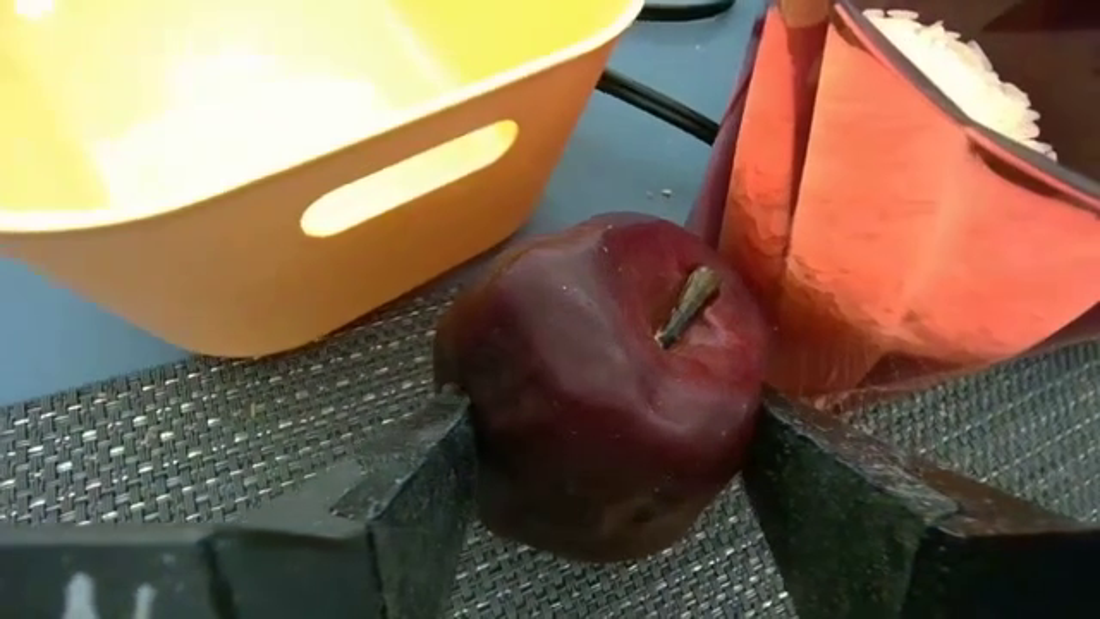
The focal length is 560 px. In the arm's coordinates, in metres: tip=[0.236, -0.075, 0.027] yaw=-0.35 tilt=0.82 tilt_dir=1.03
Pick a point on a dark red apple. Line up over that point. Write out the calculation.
Dark red apple: pixel (600, 404)
Spot straight below the gripper: (606, 412)
Offset right in the image ≈ -0.007 m
Offset up in the image ≈ -0.006 m
Image right, in the arm's axes = (cos(yaw), sin(yaw)) = (cos(-0.35), sin(-0.35)) = (0.939, -0.343)
Image up, in the arm's axes = (-sin(yaw), cos(yaw)) = (0.343, 0.939)
Move = offset right × image right + offset up × image up = -0.007 × (0.939, -0.343) + (-0.006) × (0.343, 0.939) = (-0.009, -0.003) m
New position = tip + move = (0.236, -0.075) + (-0.009, -0.003) = (0.227, -0.078) m
Length of the move = √((-0.009)² + (-0.003)²) = 0.009 m
Lined up to begin with (within 0.02 m)? 0.009 < 0.02, so yes
